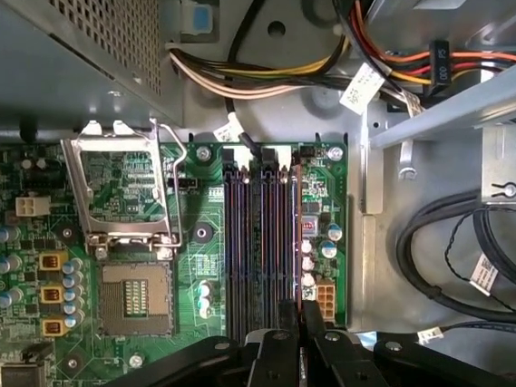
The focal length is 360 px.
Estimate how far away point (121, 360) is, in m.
0.20
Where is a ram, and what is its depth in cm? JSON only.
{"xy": [296, 236], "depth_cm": 19.3}
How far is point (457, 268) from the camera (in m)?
0.22
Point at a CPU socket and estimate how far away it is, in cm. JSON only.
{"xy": [132, 295], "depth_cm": 20.0}
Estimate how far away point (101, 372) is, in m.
0.20
